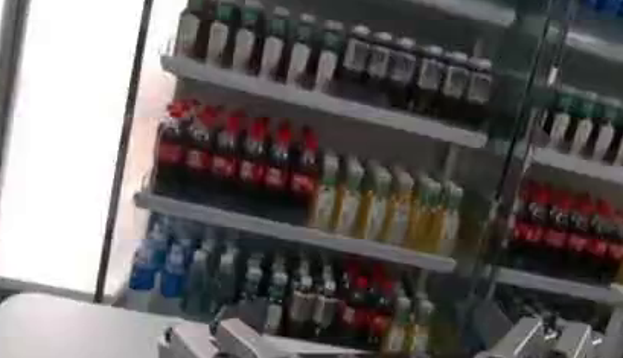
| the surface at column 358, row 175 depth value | 54 in |
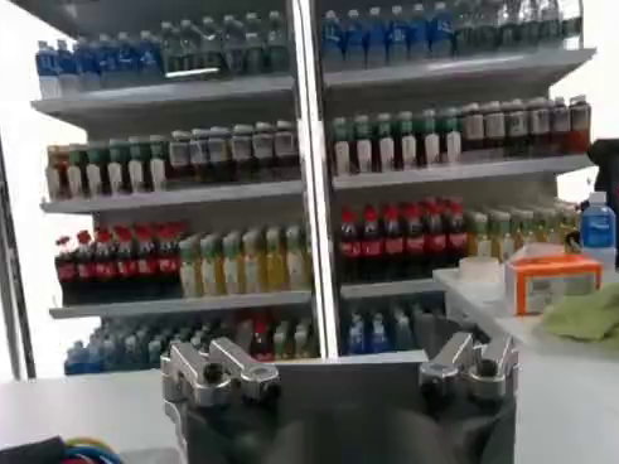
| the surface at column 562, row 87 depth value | 65 in |
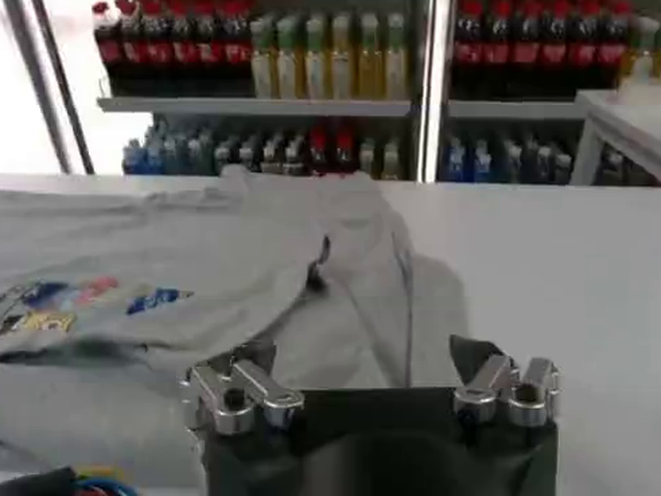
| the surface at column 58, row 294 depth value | 14 in |
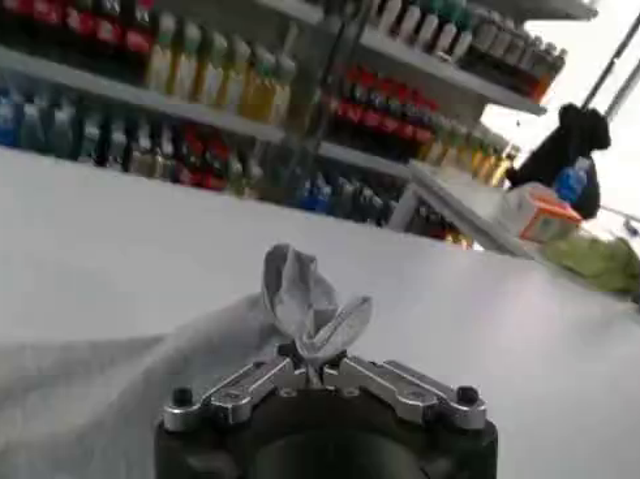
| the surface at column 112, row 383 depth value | 10 in |
